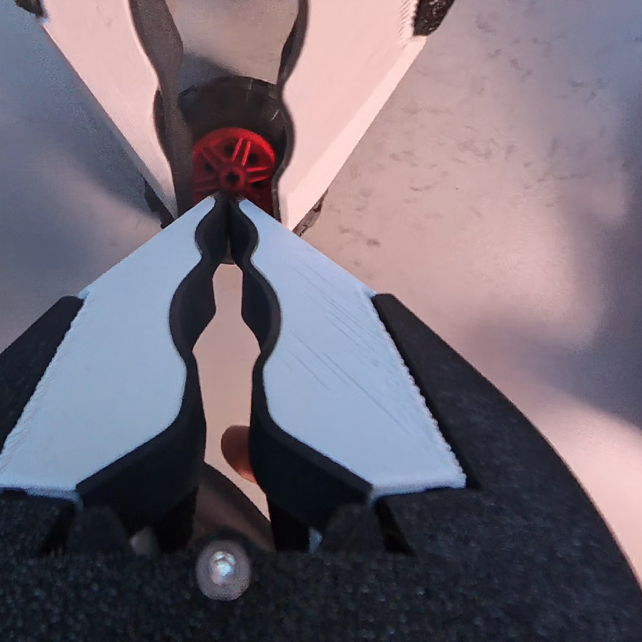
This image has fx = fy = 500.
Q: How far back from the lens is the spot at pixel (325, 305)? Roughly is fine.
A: Around 0.10 meters.
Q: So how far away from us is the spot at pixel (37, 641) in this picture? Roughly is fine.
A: 0.05 meters, roughly.
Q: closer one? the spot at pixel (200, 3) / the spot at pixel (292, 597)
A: The spot at pixel (292, 597) is closer.
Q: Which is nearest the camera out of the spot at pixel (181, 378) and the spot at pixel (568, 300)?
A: That's the spot at pixel (181, 378).
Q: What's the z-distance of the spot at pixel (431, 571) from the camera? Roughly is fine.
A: I'd say 0.06 meters.
